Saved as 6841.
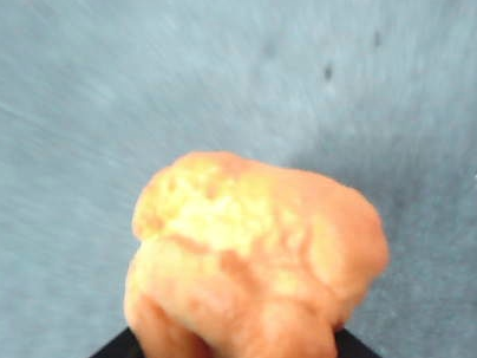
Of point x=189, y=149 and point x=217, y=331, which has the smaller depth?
Point x=217, y=331.

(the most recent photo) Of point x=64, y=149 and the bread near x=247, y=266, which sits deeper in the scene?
Point x=64, y=149.

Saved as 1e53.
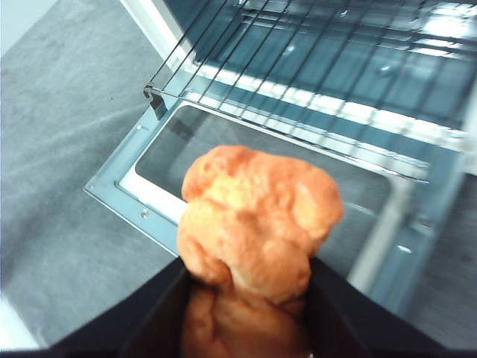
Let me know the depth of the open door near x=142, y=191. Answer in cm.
31.7 cm.

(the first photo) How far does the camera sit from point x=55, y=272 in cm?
19.8 cm.

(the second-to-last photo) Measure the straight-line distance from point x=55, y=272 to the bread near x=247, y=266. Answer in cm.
12.9 cm.

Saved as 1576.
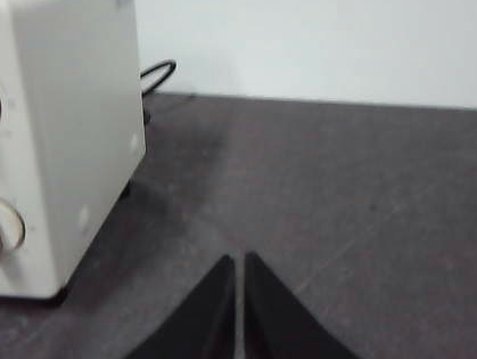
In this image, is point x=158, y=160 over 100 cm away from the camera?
Nope.

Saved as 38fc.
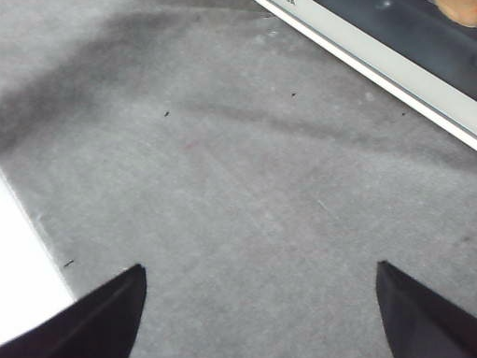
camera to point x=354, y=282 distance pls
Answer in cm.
30.9 cm.

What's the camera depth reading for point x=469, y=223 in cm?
31.0 cm.

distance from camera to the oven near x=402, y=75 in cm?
32.6 cm.

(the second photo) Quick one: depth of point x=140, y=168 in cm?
34.8 cm.

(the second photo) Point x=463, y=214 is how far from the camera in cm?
25.0 cm.

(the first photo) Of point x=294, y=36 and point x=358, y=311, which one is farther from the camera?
Point x=294, y=36.

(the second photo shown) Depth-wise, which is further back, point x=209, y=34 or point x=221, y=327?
Point x=209, y=34.

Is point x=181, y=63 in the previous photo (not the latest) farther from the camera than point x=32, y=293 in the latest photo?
Yep.

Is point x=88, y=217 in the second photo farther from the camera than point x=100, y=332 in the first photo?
Yep.

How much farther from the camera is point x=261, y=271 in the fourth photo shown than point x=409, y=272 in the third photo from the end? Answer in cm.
8.4 cm.

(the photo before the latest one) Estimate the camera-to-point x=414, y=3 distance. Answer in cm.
65.0 cm.

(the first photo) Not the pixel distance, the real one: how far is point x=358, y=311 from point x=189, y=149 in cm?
8.6 cm.

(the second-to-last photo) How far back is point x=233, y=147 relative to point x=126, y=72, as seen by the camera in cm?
16.8 cm.

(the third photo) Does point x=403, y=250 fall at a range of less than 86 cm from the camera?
Yep.

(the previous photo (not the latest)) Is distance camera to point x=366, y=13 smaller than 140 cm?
Yep.

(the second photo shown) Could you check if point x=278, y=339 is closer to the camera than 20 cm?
Yep.

